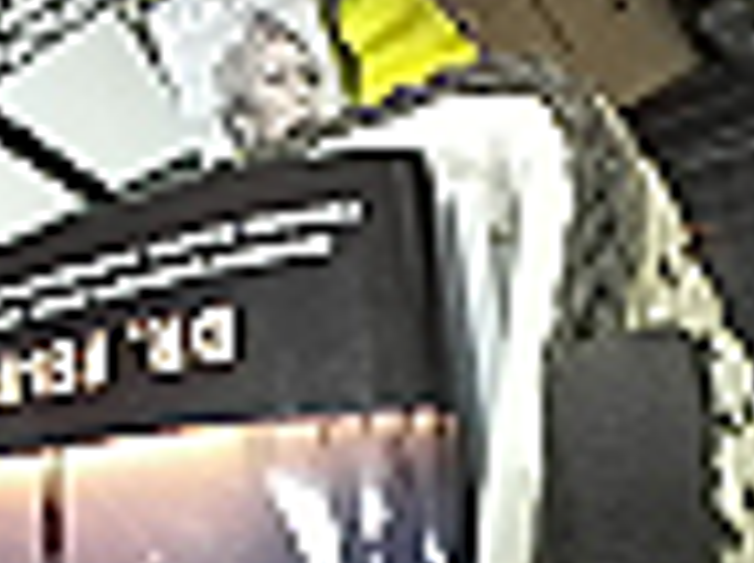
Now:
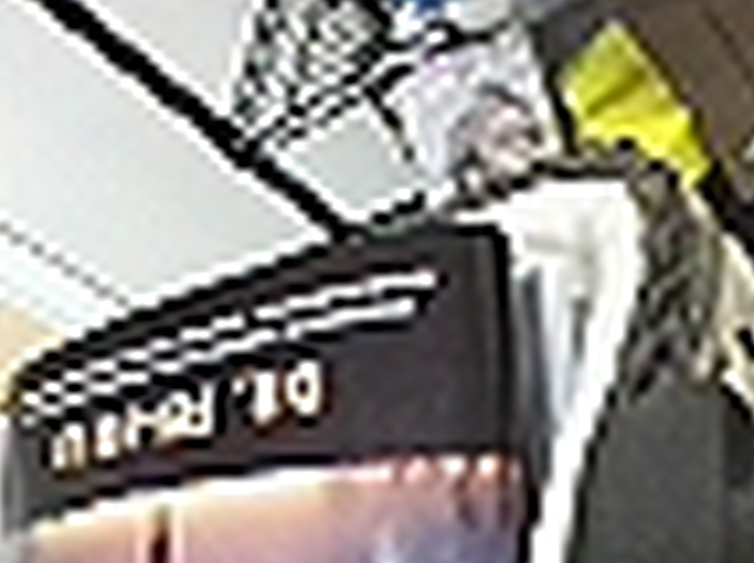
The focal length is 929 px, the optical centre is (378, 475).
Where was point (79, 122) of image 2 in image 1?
out of view
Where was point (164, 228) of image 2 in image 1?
out of view
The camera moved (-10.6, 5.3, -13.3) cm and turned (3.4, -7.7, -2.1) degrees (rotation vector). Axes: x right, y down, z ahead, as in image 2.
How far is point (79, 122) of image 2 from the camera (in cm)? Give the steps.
Same point in image 1: out of view, so can't triangulate
Estimated depth ≈ 154.5 cm
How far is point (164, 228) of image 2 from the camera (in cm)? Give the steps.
Same point in image 1: out of view, so can't triangulate
Estimated depth ≈ 177.6 cm
